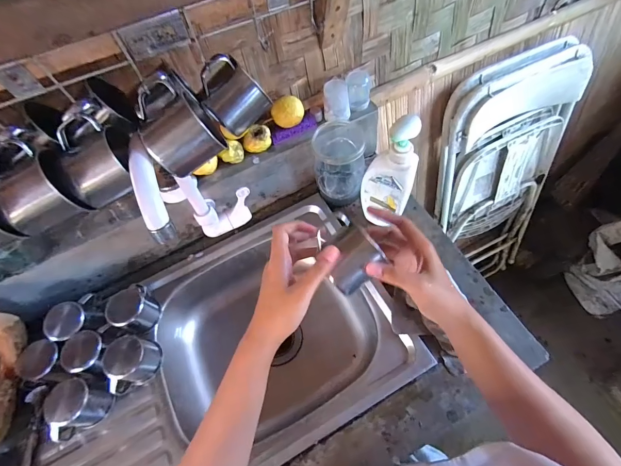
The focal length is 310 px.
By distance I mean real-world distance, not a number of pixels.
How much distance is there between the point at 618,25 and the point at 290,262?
1.316 meters

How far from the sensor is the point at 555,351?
4.405ft

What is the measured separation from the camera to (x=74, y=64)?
291 millimetres

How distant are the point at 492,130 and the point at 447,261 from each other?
1.699ft

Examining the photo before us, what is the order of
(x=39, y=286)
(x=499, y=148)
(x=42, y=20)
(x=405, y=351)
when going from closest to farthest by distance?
(x=42, y=20)
(x=405, y=351)
(x=39, y=286)
(x=499, y=148)

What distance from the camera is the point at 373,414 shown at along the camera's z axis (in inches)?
18.76

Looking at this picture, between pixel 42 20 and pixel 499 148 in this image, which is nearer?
pixel 42 20

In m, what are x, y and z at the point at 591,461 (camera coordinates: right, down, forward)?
(0.267, 0.217, 0.283)

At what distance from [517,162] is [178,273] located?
0.958 metres

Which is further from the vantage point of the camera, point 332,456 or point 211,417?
point 332,456

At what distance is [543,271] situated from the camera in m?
1.309

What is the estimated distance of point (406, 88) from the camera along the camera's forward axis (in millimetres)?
712

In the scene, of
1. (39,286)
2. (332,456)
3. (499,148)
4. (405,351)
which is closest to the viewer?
(332,456)

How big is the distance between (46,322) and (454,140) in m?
0.940

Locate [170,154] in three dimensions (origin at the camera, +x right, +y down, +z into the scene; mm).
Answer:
(-142, -80, 323)

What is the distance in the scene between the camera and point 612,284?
1.237m

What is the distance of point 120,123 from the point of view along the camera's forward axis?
34.4 cm

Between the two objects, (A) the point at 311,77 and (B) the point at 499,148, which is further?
(B) the point at 499,148

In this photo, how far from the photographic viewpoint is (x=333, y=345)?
2.081ft

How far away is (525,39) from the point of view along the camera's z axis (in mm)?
811

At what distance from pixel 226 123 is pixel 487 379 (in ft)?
1.326

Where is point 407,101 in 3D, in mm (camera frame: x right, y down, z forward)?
(235, -316, 743)

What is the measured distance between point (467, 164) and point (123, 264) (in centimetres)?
88.0
